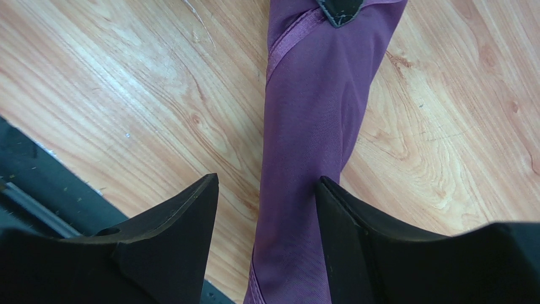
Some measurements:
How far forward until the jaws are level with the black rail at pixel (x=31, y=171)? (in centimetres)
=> 1.7 cm
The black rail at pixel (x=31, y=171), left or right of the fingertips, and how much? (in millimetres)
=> Left by 149 mm
